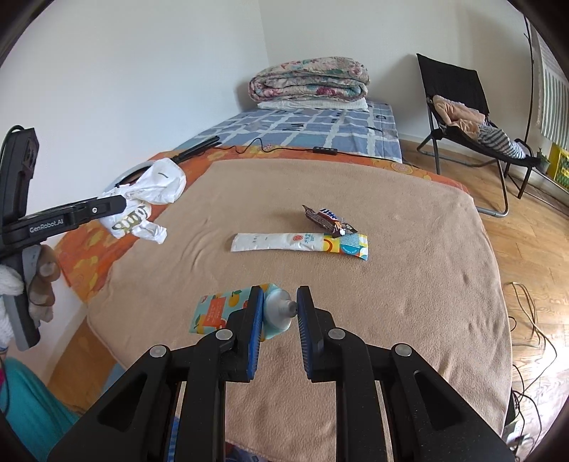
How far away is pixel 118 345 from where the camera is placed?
222mm

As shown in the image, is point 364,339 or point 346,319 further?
point 346,319

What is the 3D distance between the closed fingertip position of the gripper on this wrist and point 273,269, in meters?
0.165

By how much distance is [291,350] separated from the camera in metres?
0.211

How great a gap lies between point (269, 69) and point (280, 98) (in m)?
0.211

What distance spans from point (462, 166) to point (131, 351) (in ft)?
6.139

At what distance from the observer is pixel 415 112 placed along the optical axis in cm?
123.4

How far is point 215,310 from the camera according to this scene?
0.488 feet

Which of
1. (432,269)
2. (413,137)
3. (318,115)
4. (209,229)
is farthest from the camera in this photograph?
(413,137)

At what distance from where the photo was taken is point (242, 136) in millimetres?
836

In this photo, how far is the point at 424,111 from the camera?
1.191m

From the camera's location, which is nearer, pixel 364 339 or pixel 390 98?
pixel 364 339

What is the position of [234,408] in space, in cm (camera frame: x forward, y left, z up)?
(17.0, 4.7, -17.8)

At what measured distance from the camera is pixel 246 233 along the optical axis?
0.344 metres

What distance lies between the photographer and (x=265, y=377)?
0.637 feet

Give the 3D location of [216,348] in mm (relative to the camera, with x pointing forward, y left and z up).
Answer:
(66, 22, -39)

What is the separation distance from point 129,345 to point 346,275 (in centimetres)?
31.5

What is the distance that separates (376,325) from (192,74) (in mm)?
1282

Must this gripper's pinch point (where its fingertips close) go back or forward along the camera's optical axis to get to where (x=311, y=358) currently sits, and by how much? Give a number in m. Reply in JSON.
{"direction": "back", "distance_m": 0.062}

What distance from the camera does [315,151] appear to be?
0.570 meters

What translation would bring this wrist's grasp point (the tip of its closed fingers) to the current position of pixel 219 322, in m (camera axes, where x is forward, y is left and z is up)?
(0.011, 0.043, -0.024)

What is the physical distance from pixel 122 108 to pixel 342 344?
39.81 inches

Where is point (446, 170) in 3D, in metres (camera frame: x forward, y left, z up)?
(1.075, -1.084, 0.426)

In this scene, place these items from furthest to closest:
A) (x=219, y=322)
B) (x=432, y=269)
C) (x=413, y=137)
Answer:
1. (x=413, y=137)
2. (x=432, y=269)
3. (x=219, y=322)

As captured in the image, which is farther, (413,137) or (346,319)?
(413,137)

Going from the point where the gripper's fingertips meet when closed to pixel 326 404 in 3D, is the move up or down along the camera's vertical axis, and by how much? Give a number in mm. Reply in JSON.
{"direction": "down", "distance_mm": 130}

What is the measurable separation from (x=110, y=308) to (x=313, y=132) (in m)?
0.849
